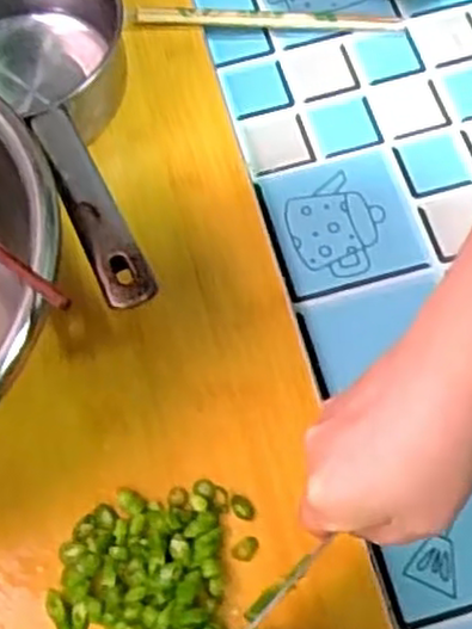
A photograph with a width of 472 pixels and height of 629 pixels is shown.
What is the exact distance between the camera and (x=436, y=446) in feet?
1.110

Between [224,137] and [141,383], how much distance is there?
19.1 cm

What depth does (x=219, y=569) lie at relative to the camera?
0.461 m

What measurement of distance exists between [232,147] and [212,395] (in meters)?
0.186

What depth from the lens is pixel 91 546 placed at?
47.5 centimetres

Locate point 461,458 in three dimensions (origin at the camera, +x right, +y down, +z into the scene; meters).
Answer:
(0.090, 0.057, 0.338)

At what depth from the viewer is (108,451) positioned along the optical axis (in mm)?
501

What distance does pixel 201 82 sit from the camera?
1.992 ft

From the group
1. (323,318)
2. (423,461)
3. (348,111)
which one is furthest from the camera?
(348,111)

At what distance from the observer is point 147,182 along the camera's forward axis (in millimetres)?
564

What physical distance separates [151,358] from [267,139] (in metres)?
0.186

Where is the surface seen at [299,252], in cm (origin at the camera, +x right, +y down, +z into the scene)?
(4.2, -4.1, 55.7)

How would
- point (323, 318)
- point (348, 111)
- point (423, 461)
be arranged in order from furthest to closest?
1. point (348, 111)
2. point (323, 318)
3. point (423, 461)

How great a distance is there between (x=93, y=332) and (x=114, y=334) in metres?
0.013

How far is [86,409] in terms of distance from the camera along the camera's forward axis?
0.510 metres

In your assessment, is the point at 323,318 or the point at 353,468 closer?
the point at 353,468

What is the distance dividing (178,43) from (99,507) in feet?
1.116

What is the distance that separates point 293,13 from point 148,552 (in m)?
0.399

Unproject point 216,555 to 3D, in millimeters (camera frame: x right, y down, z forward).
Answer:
(-10, 130, 464)

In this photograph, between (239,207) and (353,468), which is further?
(239,207)

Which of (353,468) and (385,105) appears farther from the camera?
(385,105)

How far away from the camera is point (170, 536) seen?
469mm

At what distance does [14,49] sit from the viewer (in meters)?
0.609
